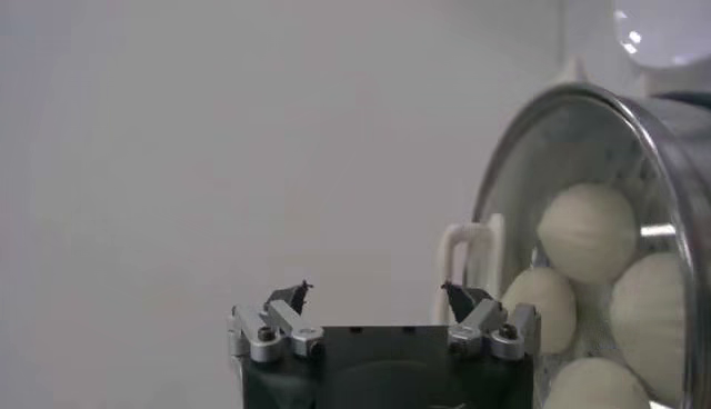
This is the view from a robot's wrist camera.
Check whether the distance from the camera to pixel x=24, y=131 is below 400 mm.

no

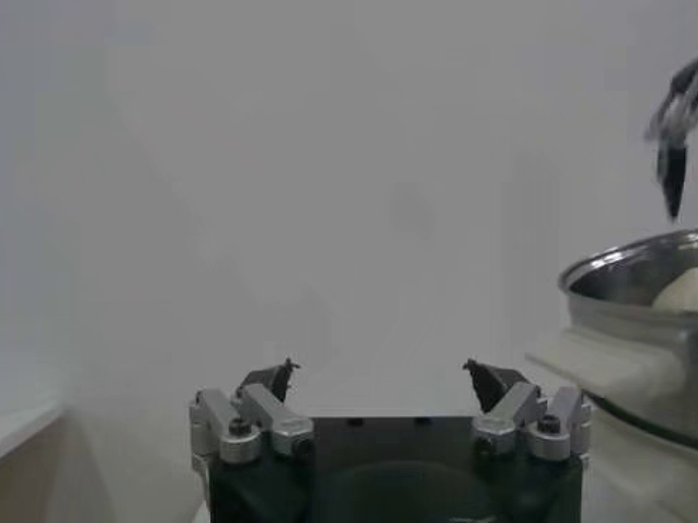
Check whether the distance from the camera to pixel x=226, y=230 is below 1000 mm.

yes

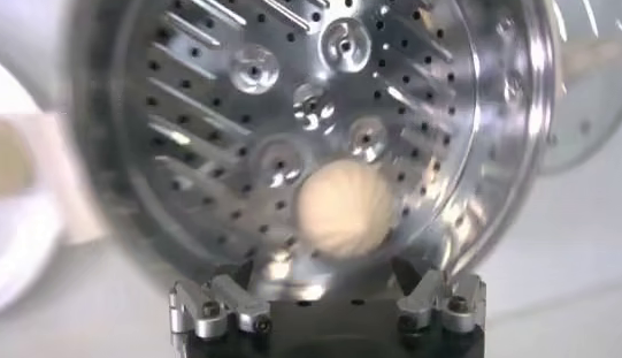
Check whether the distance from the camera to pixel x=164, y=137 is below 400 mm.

yes

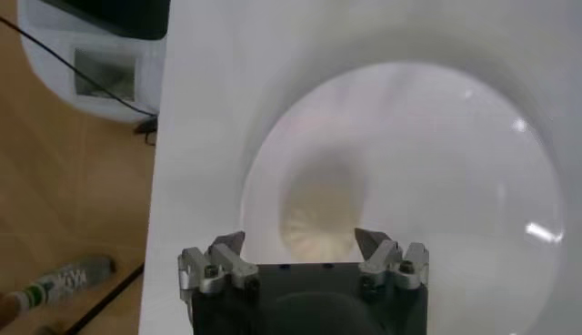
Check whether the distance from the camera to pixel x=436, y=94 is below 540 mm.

yes

